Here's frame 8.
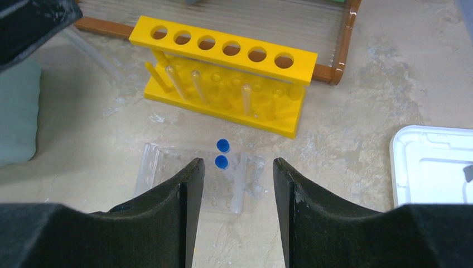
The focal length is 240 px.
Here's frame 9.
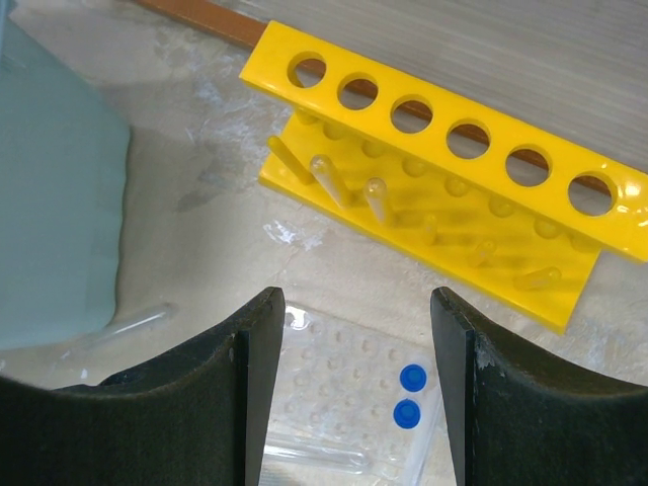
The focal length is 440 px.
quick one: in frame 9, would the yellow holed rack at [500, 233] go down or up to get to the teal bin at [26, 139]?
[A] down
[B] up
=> [B] up
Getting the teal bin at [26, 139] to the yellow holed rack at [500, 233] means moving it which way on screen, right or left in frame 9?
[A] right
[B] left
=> [A] right
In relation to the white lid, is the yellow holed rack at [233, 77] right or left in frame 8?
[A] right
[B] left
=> [B] left
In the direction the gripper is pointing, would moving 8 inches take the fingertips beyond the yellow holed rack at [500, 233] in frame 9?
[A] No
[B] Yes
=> [B] Yes
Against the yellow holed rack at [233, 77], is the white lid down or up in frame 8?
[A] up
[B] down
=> [B] down
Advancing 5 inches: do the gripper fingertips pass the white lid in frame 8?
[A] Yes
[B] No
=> [A] Yes
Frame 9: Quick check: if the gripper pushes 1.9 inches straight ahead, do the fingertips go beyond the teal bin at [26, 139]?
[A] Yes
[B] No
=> [B] No
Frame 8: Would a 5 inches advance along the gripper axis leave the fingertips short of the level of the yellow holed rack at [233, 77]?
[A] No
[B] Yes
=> [B] Yes
